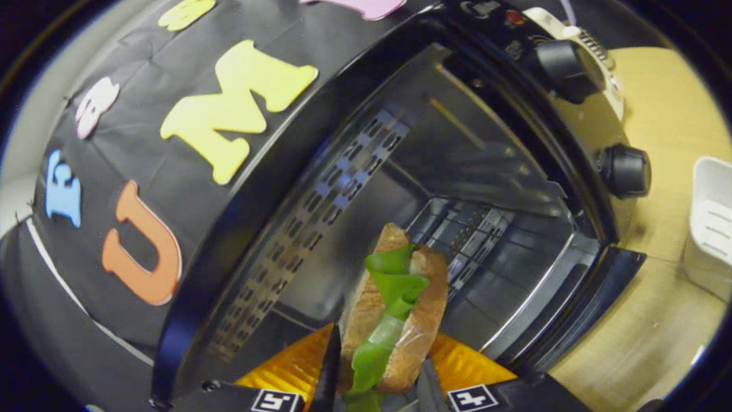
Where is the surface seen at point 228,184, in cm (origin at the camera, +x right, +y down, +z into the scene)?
(-29.9, -6.1, 49.2)

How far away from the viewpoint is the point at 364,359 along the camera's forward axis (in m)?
0.090

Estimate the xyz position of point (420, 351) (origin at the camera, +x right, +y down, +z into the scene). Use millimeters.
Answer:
(24, 71, 91)

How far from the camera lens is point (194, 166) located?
47.8 centimetres

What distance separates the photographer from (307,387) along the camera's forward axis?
6.9cm

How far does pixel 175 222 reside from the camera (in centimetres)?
46.0

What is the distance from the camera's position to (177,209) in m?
0.463

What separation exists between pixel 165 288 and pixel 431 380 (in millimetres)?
666

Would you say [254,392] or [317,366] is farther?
[317,366]

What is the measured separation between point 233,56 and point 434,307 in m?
0.721

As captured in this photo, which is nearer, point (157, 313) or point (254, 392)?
point (254, 392)

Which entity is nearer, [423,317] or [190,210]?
[423,317]

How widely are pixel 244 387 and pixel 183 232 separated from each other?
1.811 feet

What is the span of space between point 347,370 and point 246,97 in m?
0.607

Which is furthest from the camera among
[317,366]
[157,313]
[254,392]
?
[157,313]

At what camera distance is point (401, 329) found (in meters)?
0.095

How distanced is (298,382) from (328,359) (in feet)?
0.075

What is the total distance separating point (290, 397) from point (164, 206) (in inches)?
23.86

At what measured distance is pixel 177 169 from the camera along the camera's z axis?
1.537 feet

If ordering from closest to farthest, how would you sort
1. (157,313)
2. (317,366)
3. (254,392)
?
(254,392) < (317,366) < (157,313)

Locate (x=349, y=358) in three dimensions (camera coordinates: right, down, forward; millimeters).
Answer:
(-7, 79, 96)

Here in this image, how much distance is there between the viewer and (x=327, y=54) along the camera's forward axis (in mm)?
496

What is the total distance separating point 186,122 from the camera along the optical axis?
0.472 m
